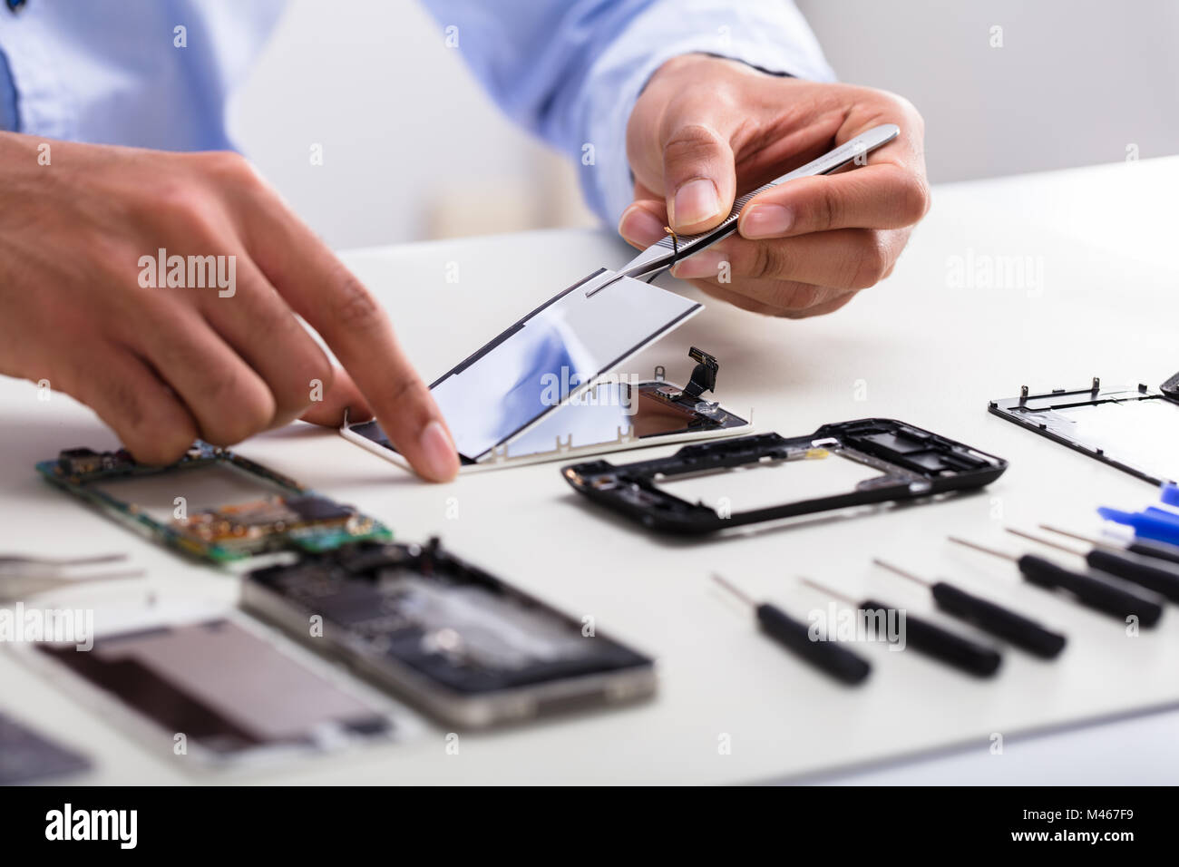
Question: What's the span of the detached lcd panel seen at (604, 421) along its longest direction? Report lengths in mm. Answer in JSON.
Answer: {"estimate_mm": 122}

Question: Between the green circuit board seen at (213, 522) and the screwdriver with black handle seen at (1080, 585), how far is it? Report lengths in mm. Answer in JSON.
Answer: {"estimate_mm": 221}

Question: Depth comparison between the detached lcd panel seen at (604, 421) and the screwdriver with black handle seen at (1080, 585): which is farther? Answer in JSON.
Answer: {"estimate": "detached lcd panel"}

